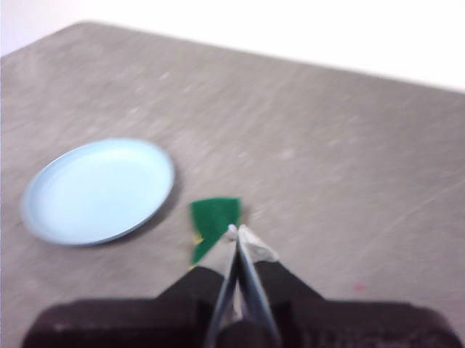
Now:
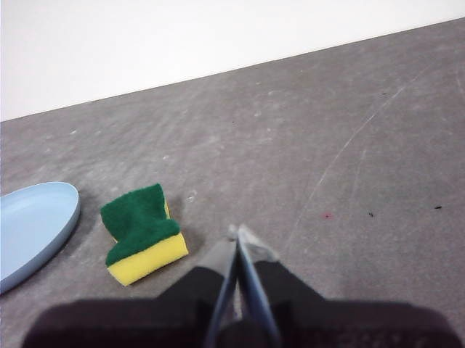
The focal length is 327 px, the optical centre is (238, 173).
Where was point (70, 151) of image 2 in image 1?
[160, 103]
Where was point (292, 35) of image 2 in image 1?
[396, 59]
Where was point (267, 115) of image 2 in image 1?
[343, 148]
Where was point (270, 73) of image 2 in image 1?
[359, 91]
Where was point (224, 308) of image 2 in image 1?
on the gripper
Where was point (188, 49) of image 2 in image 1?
[291, 30]
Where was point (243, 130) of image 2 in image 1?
[317, 156]
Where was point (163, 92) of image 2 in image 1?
[252, 63]
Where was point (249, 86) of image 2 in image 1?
[335, 99]
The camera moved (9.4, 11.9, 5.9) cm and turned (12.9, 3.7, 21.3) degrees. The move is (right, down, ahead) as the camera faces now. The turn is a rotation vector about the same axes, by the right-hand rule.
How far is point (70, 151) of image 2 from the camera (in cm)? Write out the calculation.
Same point in image 1: (160, 103)
Lens distortion: small
With the camera's turn undone = (160, 103) rotated by (-12.9, -3.7, -21.3) degrees = (132, 212)
Shift in x = 132 - 70 = 62 px
Pixels from centre = 132 - 238 = -106 px
Depth = (focal length × move right - pixels from centre × move ahead) / shift = (327 × 9.4 - (-106) × 5.9) / 62 = (3073.8 - (-625.4)) / 62 = 3699.2 / 62 = 59.7 cm
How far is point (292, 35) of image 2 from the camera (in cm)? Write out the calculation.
Same point in image 1: (396, 59)
Lens distortion: small
With the camera's turn undone = (396, 59) rotated by (-12.9, -3.7, -21.3) degrees = (328, 96)
Shift in y = 96 - 35 = 61 px
Pixels from centre = 96 - 173 = -77 px
Depth = (focal length × move down - pixels from centre × move ahead) / shift = (327 × 11.9 - (-77) × 5.9) / 61 = (3891.3 - (-454.3)) / 61 = 4345.6 / 61 = 71.2 cm
